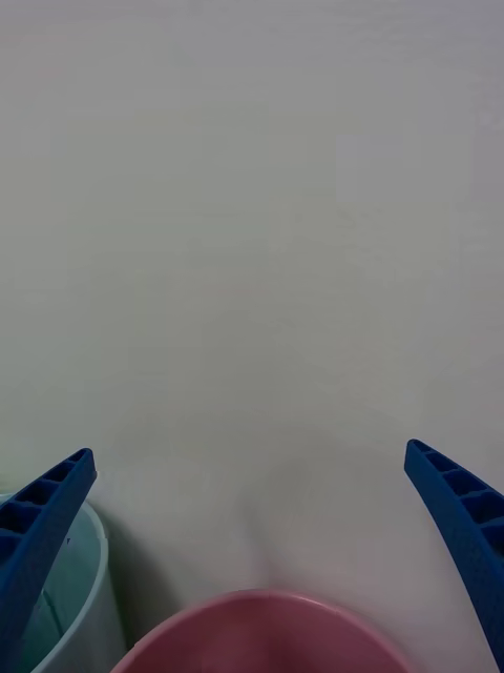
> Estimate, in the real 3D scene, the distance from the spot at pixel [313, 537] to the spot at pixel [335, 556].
1.6 centimeters.
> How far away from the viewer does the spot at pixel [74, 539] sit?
30.9 centimeters.
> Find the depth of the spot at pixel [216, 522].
26.2 centimeters.
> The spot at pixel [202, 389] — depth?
22.9 centimeters.
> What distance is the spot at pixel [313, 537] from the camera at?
23.2 centimeters.
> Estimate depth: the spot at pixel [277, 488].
23.1 centimeters.
